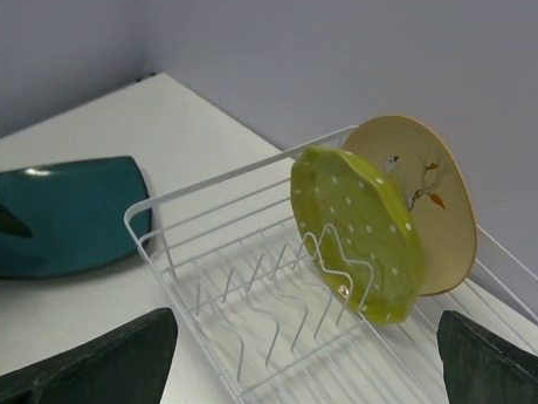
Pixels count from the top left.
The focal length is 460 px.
[request] Which image half, right or left, should the arm drop a lid in so it is on the other side from the part of the lime-green plate at 365,235? Return JSON.
[reply] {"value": "left"}
[request] Seen through the front of a slide of this image, which side holds the beige plate at 443,190, right or left? Return JSON.
[reply] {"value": "right"}
